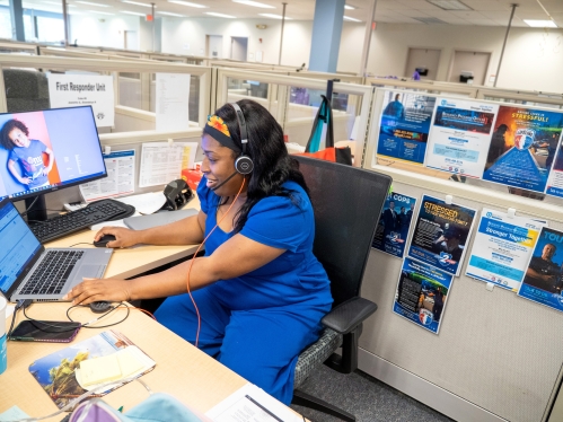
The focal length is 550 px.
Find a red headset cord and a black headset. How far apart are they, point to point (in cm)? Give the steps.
Red headset cord: pixel (194, 260), depth ~ 156.1 cm
Black headset: pixel (243, 159), depth ~ 154.6 cm
Gap across the image ~ 31.5 cm
Depth gap = 156.1 - 154.6 = 1.5 cm
Total distance = sqrt(gap across the image**2 + depth gap**2) = sqrt(31.5**2 + 1.5**2) = 31.5 cm
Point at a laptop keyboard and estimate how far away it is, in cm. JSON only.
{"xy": [52, 272], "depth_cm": 155.5}
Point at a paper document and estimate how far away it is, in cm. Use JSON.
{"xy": [165, 161], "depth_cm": 228.8}
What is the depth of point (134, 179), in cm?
219.5
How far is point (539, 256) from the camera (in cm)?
171.8
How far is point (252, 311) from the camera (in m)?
1.64
